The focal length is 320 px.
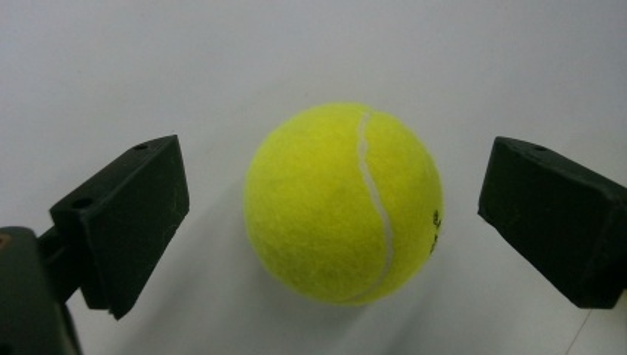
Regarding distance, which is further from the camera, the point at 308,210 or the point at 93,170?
the point at 93,170

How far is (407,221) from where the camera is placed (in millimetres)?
82

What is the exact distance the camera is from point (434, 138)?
0.522ft

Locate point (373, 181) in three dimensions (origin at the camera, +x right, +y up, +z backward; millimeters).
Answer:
(15, -1, -80)

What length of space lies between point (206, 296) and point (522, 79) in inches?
7.68

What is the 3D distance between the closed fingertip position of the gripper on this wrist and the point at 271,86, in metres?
0.064

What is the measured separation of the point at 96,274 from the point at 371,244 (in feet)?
0.197

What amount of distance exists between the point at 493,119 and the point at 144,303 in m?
0.184

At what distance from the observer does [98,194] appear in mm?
64

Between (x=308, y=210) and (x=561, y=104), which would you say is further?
(x=561, y=104)

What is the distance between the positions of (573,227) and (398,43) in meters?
0.130

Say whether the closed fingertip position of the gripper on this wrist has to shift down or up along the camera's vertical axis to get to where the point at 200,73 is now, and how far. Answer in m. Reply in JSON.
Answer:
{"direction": "up", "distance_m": 0.044}

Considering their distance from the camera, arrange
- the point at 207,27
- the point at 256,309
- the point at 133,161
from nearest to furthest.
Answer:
1. the point at 133,161
2. the point at 256,309
3. the point at 207,27

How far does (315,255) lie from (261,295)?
6.0cm

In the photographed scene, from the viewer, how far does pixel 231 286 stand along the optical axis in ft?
0.425

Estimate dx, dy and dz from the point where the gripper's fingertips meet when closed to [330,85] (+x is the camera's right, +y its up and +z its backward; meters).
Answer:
(0.004, 0.041, -0.049)

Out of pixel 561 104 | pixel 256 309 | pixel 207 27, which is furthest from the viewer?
pixel 561 104

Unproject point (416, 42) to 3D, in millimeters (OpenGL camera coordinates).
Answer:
(55, 73, -171)

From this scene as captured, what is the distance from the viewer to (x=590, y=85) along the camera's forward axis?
0.602 feet

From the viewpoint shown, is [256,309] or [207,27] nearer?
[256,309]

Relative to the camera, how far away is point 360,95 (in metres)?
0.158

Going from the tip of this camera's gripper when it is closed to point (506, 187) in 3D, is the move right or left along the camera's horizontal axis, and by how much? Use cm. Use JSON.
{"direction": "right", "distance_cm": 4.6}

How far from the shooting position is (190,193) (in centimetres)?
13.6

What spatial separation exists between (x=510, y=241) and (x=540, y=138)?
0.115 metres

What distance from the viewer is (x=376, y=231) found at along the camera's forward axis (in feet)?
0.262

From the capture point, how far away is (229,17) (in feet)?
0.519

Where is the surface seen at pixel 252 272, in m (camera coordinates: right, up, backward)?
(-0.025, -0.039, -0.132)
